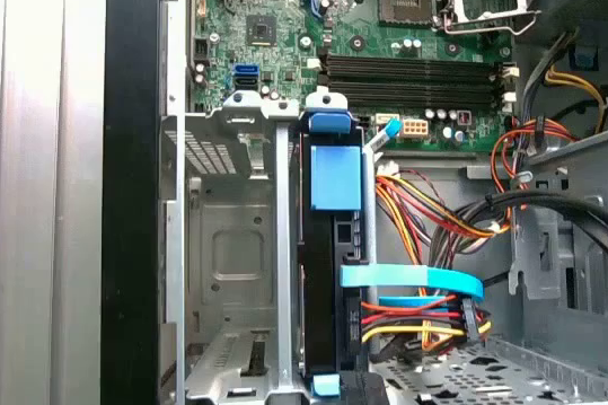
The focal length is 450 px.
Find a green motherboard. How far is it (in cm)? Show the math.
Pixel: (257, 18)
Edge pixels: (194, 48), (511, 48)
Size in the image = 511 - 194 = 317 px
Physical size: about 24.5 cm
Distance = focal length * physical size / size in the image = 450 * 24.5 / 317 = 34.8 cm
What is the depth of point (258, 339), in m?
0.30
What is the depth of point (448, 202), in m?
0.35
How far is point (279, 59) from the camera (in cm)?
33.1
